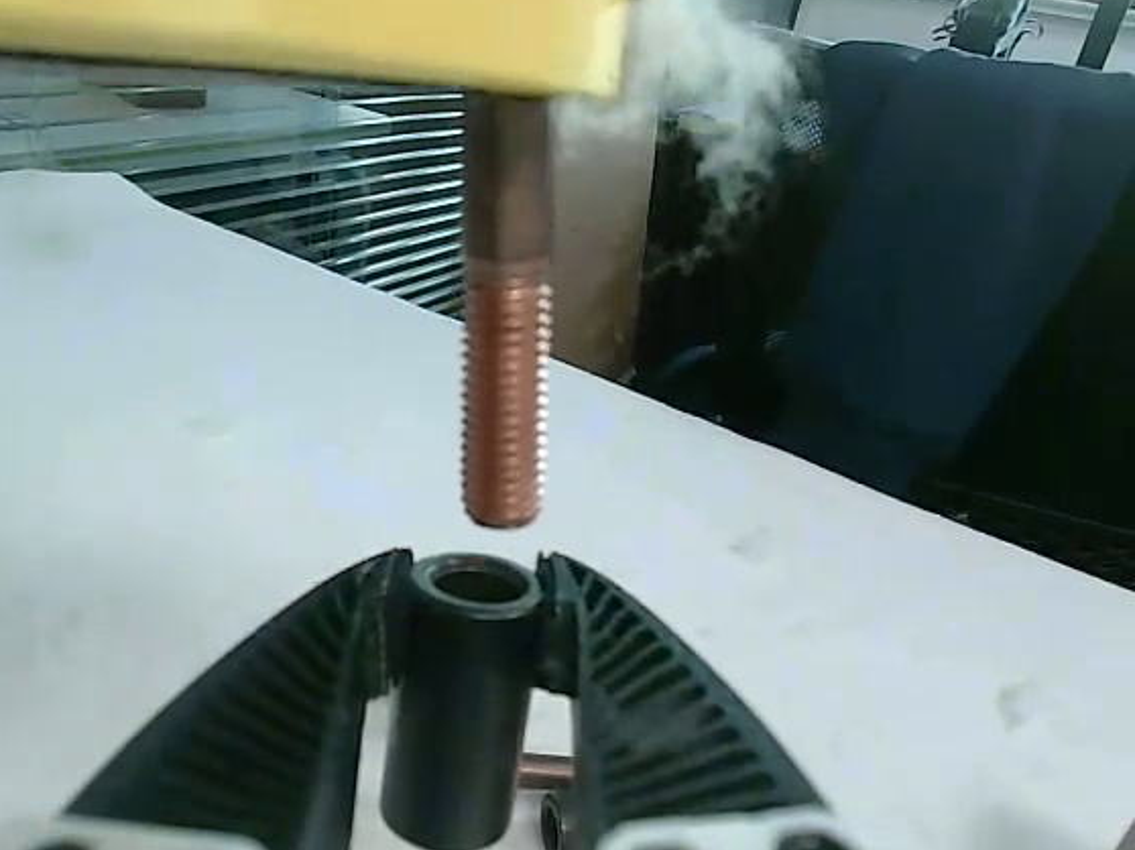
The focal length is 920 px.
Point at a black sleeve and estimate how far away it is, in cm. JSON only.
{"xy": [460, 708], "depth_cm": 12.1}
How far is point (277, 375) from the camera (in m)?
0.48
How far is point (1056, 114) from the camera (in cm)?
43.8
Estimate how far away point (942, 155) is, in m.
0.46
